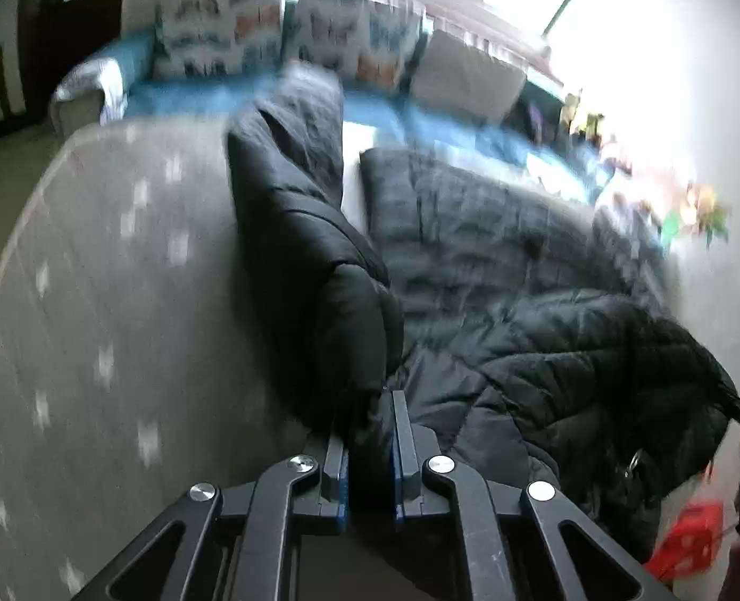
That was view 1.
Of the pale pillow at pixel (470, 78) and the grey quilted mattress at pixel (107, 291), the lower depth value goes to the grey quilted mattress.
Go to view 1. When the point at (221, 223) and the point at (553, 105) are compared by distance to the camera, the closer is the point at (221, 223).
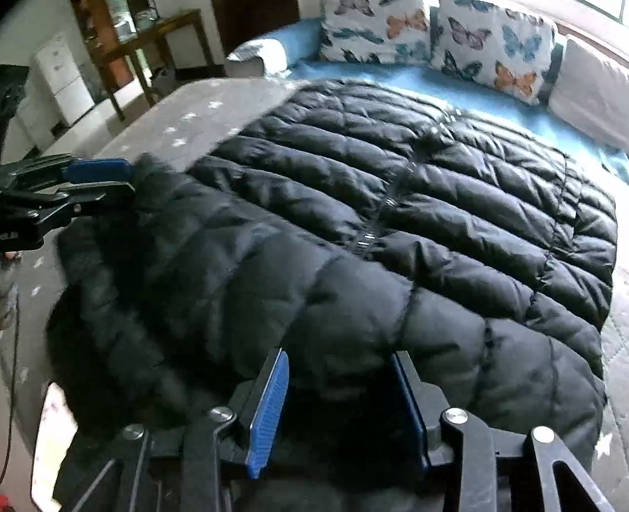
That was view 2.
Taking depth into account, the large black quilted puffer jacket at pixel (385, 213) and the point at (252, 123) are 200 mm apart.
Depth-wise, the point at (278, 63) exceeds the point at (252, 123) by 739 mm.
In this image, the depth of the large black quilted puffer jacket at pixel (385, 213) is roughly 226 mm.
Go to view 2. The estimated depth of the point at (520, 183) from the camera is 214 mm.
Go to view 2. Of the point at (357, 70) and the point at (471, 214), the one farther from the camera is the point at (357, 70).
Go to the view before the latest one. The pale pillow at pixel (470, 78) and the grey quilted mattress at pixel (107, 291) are 1975 mm apart.
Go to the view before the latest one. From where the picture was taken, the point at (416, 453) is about 79 mm away.
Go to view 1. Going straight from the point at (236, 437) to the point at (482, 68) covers 2058 mm.
